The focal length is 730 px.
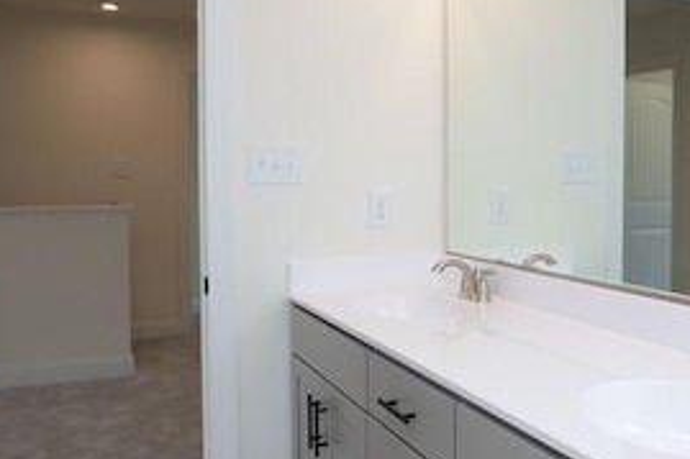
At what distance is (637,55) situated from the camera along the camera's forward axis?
5.50 ft

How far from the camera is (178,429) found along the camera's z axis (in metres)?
3.72

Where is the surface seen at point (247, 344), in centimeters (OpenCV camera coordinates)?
(-27, 34, 232)

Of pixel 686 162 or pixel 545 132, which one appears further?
pixel 545 132

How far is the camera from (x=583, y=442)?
3.26ft

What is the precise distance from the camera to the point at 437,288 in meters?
2.36

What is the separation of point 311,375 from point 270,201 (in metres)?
0.54

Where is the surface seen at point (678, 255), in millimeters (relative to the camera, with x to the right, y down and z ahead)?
(737, 57, 1521)

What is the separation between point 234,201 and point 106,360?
9.14ft

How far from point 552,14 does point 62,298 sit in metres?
3.56

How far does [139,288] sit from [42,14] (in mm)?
2078

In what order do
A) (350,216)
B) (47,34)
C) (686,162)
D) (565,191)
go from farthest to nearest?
(47,34)
(350,216)
(565,191)
(686,162)

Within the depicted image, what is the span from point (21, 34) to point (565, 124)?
4.65 metres

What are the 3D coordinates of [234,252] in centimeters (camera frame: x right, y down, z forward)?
(-31, 6, 228)

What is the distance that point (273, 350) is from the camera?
2358 mm

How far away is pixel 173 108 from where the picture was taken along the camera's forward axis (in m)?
5.87

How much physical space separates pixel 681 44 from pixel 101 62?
491 centimetres

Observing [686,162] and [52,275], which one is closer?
[686,162]

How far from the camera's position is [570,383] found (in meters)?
1.31

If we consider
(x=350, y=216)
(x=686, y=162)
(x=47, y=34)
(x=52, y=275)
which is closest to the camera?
(x=686, y=162)

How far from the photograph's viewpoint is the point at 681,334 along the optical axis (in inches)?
57.2

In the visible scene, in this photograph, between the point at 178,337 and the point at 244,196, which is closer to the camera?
the point at 244,196

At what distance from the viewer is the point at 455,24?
93.0 inches
